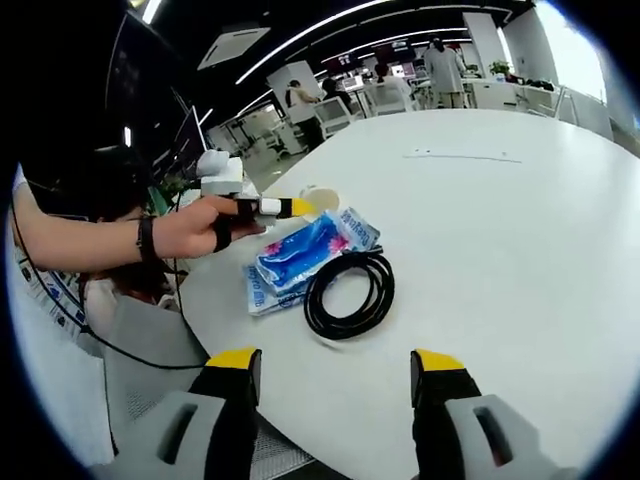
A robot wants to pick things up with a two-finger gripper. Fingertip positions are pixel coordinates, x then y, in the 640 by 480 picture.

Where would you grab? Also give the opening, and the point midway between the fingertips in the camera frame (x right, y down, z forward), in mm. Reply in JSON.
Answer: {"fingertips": [[356, 292], [397, 266]], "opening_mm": 58, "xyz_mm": [55, 34, 244]}

